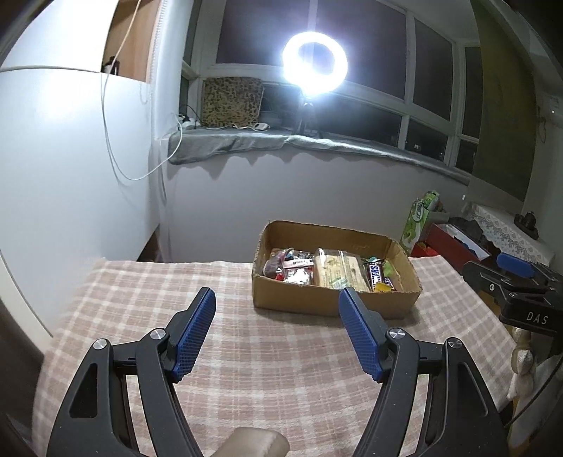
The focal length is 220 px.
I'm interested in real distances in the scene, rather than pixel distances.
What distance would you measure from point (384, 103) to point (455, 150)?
3.304 ft

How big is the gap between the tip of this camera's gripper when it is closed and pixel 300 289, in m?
0.145

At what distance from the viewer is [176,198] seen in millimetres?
720

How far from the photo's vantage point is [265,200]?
77.6cm

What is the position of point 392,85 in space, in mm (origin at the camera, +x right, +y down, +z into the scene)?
(923, -1189, 1254)

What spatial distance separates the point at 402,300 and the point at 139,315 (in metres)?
0.385

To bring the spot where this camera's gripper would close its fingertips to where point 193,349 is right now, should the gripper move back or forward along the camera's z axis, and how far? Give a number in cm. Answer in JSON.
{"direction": "back", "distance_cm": 5.5}

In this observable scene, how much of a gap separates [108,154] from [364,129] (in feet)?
5.287

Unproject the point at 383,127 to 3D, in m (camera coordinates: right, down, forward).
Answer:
(0.835, -0.844, 1.427)

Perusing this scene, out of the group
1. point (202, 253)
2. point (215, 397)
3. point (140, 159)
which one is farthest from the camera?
point (202, 253)

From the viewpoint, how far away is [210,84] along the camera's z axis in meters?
1.058

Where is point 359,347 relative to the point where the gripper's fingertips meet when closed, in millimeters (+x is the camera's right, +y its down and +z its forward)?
(35, 14, -51)

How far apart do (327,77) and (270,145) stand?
1.274 feet

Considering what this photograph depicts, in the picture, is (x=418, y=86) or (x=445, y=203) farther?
(x=418, y=86)

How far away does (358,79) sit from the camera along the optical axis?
1220 mm

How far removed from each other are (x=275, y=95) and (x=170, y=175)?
914mm

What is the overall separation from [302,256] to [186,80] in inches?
50.99

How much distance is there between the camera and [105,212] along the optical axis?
14.91 inches

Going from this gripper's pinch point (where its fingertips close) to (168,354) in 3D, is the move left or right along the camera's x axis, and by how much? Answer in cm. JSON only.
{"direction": "left", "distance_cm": 4.0}

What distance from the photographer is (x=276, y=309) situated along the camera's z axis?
302 millimetres

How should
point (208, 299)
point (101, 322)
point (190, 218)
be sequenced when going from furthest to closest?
1. point (190, 218)
2. point (101, 322)
3. point (208, 299)

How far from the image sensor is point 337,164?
750mm

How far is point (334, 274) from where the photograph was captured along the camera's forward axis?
33.0cm

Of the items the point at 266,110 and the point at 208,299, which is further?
the point at 266,110

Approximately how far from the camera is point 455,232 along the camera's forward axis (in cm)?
77.2

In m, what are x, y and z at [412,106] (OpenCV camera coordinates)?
(1.127, -1.068, 1.324)
